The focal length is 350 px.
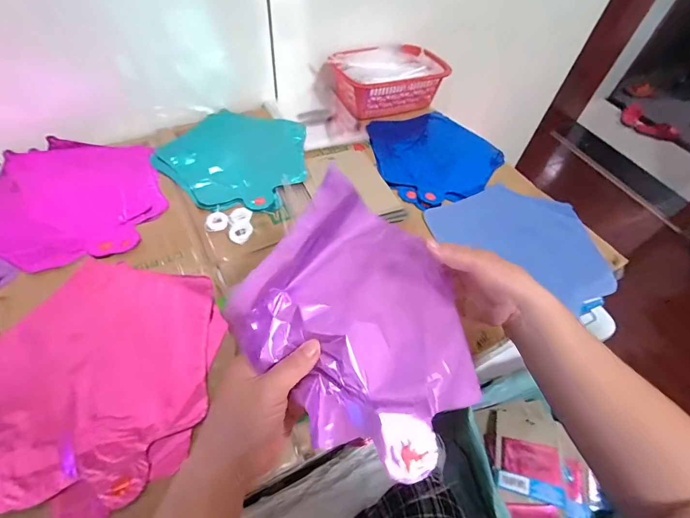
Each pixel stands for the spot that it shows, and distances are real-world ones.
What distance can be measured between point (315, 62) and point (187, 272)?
0.49 m

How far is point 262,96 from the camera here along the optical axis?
0.68m

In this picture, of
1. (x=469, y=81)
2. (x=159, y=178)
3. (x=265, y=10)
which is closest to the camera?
(x=159, y=178)

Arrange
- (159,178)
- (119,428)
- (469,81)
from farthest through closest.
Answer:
(469,81) > (159,178) > (119,428)

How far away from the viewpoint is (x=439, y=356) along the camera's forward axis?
11.95 inches

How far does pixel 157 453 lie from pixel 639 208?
7.819 feet

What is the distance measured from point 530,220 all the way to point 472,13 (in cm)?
66.0

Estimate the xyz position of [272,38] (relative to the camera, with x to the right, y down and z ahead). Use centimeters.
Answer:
(-12.8, -39.2, 62.8)

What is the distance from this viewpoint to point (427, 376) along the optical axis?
292mm

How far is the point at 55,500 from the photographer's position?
28.9 centimetres

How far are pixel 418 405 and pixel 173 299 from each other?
0.29m

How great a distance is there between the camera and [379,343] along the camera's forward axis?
0.30 meters

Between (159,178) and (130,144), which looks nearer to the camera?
(159,178)

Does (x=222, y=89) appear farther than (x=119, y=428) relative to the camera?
Yes

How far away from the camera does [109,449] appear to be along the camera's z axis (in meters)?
0.32

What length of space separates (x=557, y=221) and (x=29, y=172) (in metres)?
0.81

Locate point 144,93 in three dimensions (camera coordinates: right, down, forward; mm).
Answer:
(-333, -275, 588)

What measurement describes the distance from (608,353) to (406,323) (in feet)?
0.59

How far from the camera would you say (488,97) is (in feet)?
3.41

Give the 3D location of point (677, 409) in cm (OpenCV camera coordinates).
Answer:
(27.8, 12.6, 29.6)

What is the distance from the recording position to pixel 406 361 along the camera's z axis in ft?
0.98

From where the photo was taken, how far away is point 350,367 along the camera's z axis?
0.29 metres

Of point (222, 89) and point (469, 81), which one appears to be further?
point (469, 81)
